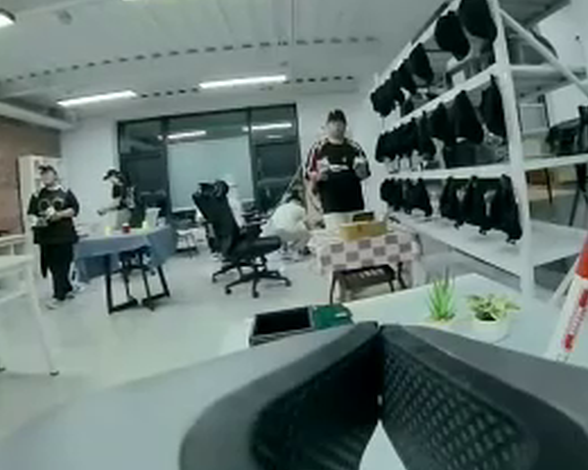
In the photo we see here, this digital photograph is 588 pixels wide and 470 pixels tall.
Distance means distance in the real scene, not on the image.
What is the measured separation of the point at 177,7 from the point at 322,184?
2244 mm

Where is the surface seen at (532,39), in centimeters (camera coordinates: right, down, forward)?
(93.8, -77.3, 99.4)

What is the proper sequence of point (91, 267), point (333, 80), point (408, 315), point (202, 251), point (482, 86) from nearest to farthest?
1. point (408, 315)
2. point (482, 86)
3. point (91, 267)
4. point (333, 80)
5. point (202, 251)

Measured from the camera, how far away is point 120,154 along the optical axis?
4.832m

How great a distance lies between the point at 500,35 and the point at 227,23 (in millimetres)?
3167

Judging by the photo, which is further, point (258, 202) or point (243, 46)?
point (258, 202)

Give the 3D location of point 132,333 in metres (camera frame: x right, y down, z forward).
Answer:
(-1.321, 0.816, 2.809)

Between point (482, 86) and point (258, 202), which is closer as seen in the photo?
point (482, 86)

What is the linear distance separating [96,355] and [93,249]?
1059 mm

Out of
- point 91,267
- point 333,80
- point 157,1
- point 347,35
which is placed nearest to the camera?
point 157,1

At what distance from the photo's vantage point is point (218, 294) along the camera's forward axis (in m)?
3.617

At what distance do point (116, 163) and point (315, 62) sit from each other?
320.7 cm

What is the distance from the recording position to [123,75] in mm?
4228

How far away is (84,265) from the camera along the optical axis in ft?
10.383

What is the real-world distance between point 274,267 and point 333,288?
1783 millimetres

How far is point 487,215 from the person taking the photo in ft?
4.246

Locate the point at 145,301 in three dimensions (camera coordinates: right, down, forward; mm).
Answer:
(-1459, 674, 3429)

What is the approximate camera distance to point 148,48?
3.726m

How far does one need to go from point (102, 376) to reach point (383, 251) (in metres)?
1.964

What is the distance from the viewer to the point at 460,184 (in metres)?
1.586

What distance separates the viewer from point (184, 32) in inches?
134.59

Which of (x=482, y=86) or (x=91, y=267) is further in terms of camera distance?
(x=91, y=267)

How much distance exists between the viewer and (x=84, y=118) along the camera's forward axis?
467.0 cm
